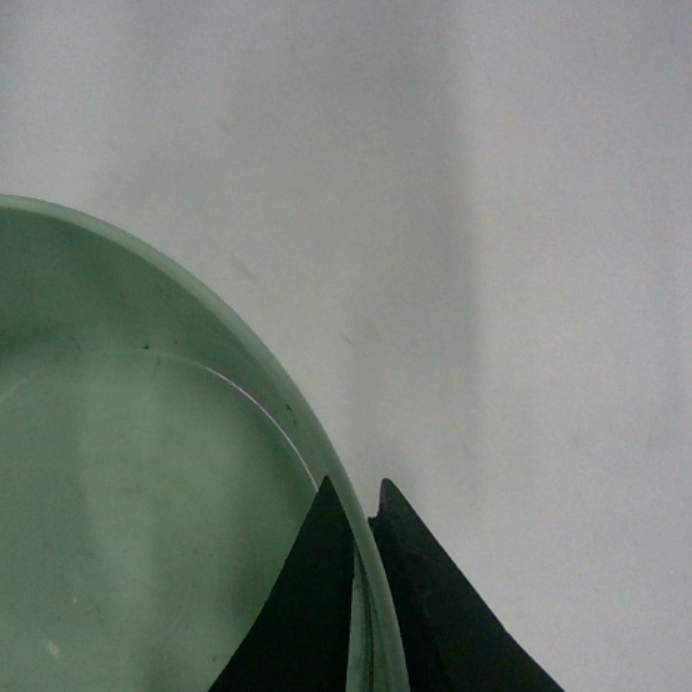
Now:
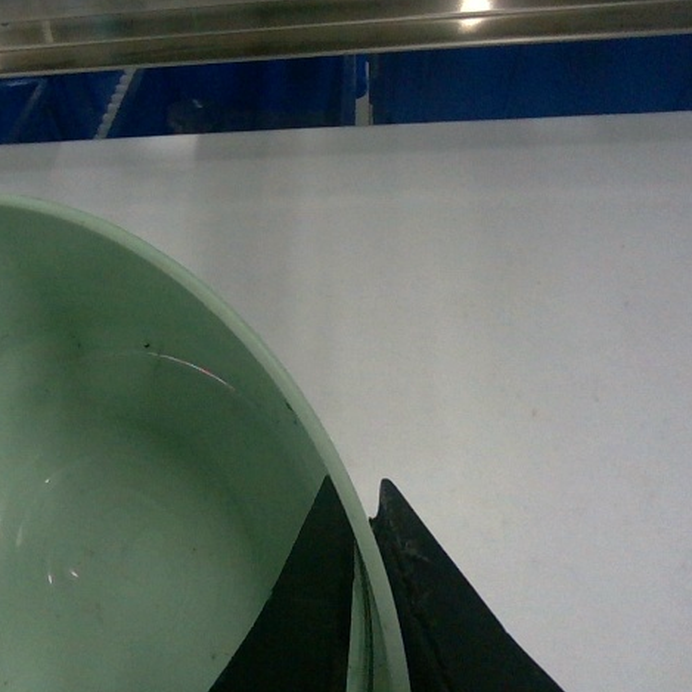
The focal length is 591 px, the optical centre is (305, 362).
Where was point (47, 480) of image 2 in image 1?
moved
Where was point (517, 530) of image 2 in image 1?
[653, 447]
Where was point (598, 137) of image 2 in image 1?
out of view
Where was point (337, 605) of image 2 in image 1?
on the gripper
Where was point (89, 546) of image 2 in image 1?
moved
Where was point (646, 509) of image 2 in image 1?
out of view
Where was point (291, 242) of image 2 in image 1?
out of view
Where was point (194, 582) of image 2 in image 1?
moved
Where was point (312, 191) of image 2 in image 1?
out of view
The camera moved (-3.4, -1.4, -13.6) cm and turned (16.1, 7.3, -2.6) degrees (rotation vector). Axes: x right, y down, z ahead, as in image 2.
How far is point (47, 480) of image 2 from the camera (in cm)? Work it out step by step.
Match in image 1: it moved, so can't triangulate
Depth ≈ 12.3 cm
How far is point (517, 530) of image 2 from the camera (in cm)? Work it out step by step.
Match in image 1: (653, 447)
Lens distortion: small
Corrected for the turn = (653, 447) rotated by (-16.1, -7.3, 2.6) degrees = (574, 632)
Shift in y = 632 − 530 = 102 px
Pixels from centre = 632 − 362 = 270 px
Depth = (focal length × move down − pixels from centre × move ahead) ÷ shift = (591 × (-1.4) − 270 × (-13.6)) ÷ 102 = (-827.4 − (-3672)) ÷ 102 = 2844.6 ÷ 102 = 27.9 cm
